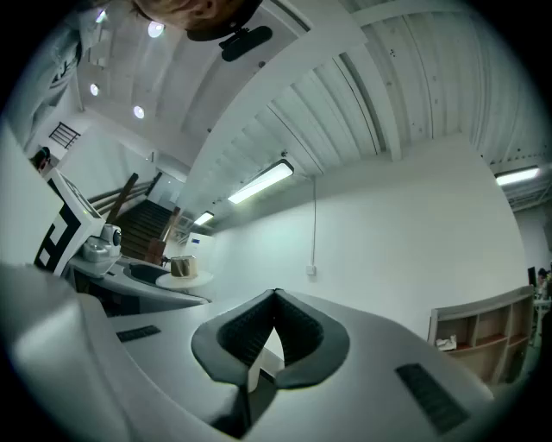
Operator: For this image, determine the depth of point (159, 196).
Robot: 14.3 feet
Operator: Quick one: point (360, 130) or point (176, 115), which is farther out from the camera?
Robot: point (176, 115)
Operator: How far is point (360, 130) located from point (170, 247)?
Robot: 25.4 feet
Operator: What's the 3D distance point (159, 196) to point (189, 221)?
Robot: 8.6 feet
Operator: Estimate depth: point (239, 247).
Robot: 7.6 feet
Operator: What's the 3D distance point (176, 115) to point (241, 263)?
Robot: 12.7 feet
Operator: Can you tell how far point (189, 221) is from the camera?
Robot: 11.7 feet
